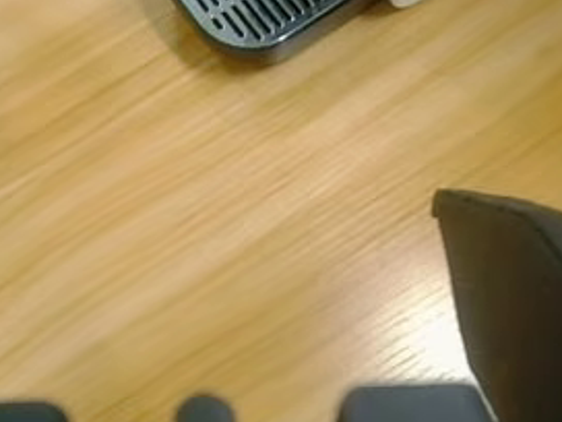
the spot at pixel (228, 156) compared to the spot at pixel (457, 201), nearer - The spot at pixel (457, 201)
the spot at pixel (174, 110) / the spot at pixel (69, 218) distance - 7.8 cm
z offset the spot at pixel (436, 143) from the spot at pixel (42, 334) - 5.4 cm
